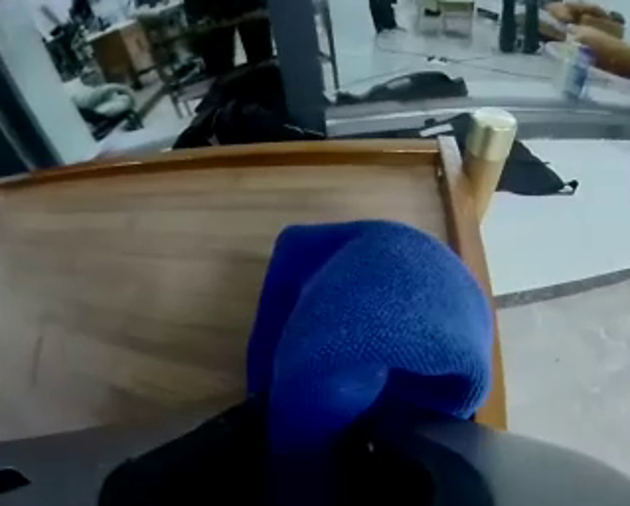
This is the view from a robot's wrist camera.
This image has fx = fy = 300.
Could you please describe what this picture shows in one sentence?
A bunched blue cloth is held by a dark gripper over a wooden surface with a raised edge, with a cluttered room in the background.
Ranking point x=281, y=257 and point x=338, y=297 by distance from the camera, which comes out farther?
point x=281, y=257
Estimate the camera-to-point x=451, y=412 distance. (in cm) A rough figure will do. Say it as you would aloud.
eight centimetres
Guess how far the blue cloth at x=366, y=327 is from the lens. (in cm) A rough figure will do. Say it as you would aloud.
eight centimetres
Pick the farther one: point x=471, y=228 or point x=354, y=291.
point x=471, y=228
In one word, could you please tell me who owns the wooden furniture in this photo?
Unknown
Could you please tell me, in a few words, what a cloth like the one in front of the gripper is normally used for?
Wiping or drying surfaces
